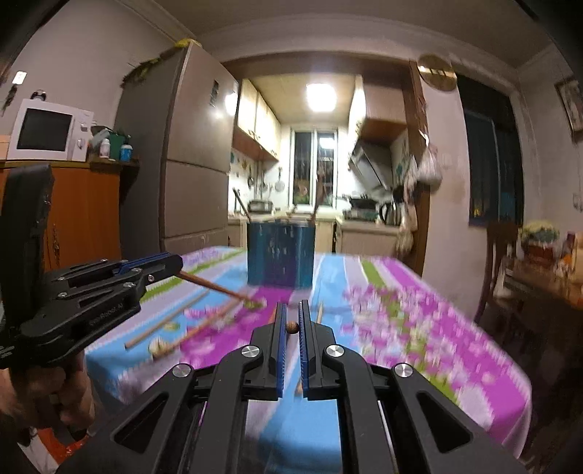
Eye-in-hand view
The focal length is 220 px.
Quick one: depth of the point at x=110, y=205? No need to be exact. ~76 centimeters.
Quick one: depth of the point at x=297, y=121? No need to be exact. ~326 centimeters.
Quick one: depth of the point at x=187, y=94? No need to be exact. ~82 centimeters.
Quick one: depth of the point at x=261, y=199? No need to be exact. ~361 centimeters.
Quick one: depth of the point at x=151, y=253? No need to be exact. ~92 centimeters.
Quick one: depth of the point at x=405, y=182? No need to be exact. ~138 centimeters.
